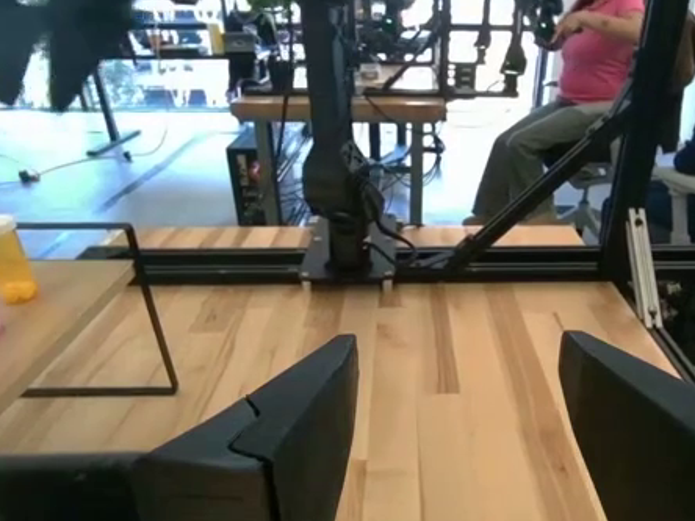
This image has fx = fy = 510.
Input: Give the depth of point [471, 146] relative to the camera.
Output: 3.7m
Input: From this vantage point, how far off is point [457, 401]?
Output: 0.5m
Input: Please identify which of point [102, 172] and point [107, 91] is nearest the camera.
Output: point [102, 172]
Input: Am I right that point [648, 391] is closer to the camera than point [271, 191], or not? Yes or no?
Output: yes
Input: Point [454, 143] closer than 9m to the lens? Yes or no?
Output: yes
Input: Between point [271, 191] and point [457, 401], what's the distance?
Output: 1.7m
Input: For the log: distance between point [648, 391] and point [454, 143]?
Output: 4.0m
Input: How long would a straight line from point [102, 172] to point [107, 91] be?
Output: 1.1m
